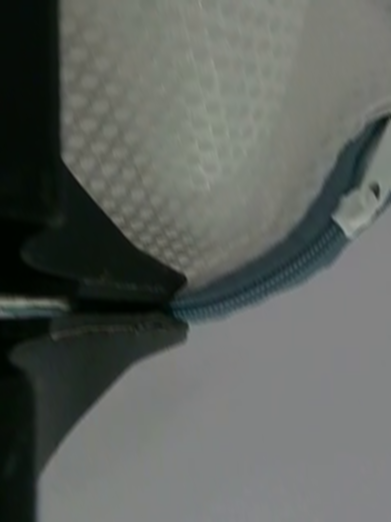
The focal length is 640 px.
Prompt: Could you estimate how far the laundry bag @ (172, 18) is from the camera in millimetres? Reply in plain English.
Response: Maybe 129mm.

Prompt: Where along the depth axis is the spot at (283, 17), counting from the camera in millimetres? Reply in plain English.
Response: 141mm from the camera.

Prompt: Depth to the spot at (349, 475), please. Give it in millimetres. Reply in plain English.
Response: 566mm, roughly.

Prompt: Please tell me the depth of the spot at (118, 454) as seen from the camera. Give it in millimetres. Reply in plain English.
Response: Close to 643mm.

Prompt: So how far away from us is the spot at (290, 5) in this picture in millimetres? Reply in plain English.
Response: It's about 140mm away.

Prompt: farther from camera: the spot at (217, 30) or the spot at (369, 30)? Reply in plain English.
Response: Farther: the spot at (369, 30)

